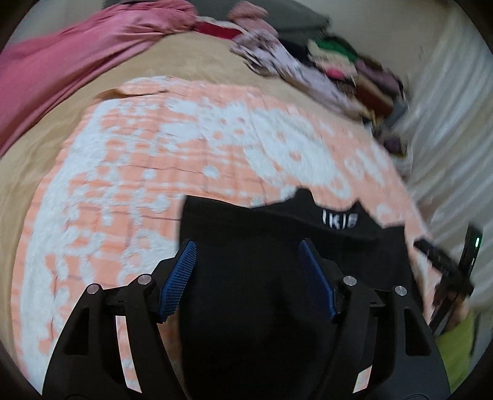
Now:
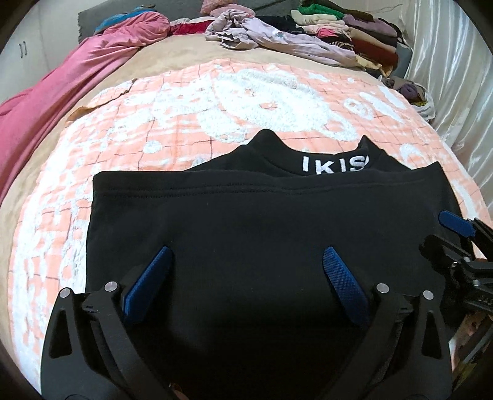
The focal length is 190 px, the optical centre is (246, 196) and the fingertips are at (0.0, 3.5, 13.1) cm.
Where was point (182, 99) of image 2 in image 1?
[226, 125]
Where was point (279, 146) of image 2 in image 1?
[312, 202]
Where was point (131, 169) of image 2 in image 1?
[199, 191]
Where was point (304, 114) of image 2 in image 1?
[319, 169]
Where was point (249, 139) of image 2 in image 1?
[287, 188]
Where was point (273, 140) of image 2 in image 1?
[309, 197]
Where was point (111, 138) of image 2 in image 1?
[161, 144]
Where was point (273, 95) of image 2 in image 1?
[298, 145]
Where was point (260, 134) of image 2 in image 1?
[301, 192]
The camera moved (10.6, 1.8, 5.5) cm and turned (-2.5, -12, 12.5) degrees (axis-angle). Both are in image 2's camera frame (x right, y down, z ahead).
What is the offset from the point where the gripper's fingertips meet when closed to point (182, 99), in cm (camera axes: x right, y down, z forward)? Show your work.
Match in image 1: (226, 125)
Lens distortion: too large to triangulate
Estimated depth ≈ 26.2 cm
Right of the camera ≈ -10.1 cm
Down from the camera ≈ -15.4 cm
Offset = (right, down, depth) − fingertips = (-10.1, -15.4, 26.2) − (0.0, 3.5, 13.1) = (-10.1, -18.9, 13.1) cm
Between the fingers? no
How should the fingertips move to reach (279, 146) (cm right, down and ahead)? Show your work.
Match in image 1: (312, 202)
Lens distortion: small
With the camera's turn undone = (312, 202) rotated by (2.5, 12, -12.5) degrees = (359, 173)
Parallax in x = 359 − 279 = 80 px
Pixels from centre = 359 − 246 = 113 px
Depth = (focal length × move right − pixels from centre × move ahead) ÷ parallax = (190 × 10.6 − 113 × 5.5) ÷ 80 = (2014 − 621.5) ÷ 80 = 1392.5 ÷ 80 = 17.4 cm
Right of the camera ≈ 3.2 cm
Down from the camera ≈ -4.7 cm
Offset = (right, down, depth) − fingertips = (3.2, -4.7, 17.4) − (0.0, 3.5, 13.1) = (3.2, -8.2, 4.3) cm
Between the fingers? no
